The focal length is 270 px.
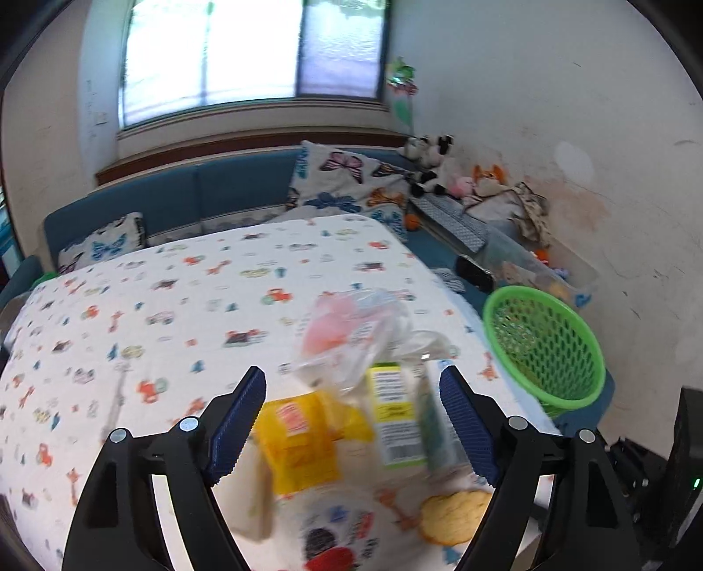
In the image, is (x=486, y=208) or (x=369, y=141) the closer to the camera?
(x=486, y=208)

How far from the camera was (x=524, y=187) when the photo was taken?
0.897 meters

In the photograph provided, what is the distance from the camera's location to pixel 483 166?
112.3cm

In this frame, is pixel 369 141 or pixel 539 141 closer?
pixel 539 141

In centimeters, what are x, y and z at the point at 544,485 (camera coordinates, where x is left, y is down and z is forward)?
(-21.2, 20.4, 18.4)

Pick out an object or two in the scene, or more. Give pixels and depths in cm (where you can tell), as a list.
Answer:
- milk carton [395, 417]: 20.7 cm
- green mesh basket [545, 347]
- clear toy box [545, 263]
- clear plastic bag [360, 325]
- yellow box [298, 439]: 19.9 cm
- blue sofa [219, 193]: 110.0 cm

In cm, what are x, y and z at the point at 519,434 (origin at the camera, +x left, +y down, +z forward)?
(-5.1, 4.1, 6.2)

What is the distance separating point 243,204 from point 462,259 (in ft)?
3.296

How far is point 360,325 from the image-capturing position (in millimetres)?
260

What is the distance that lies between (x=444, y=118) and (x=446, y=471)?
165.1cm

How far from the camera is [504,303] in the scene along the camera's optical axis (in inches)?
17.88

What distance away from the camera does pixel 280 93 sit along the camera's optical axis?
1.498m

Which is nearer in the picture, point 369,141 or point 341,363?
point 341,363

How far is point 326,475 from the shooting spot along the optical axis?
18.5 centimetres

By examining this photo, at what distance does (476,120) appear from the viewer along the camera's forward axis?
105.4 centimetres

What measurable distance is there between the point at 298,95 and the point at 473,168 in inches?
54.00

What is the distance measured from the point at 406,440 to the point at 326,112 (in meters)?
2.073

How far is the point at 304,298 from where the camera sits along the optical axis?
39.7cm
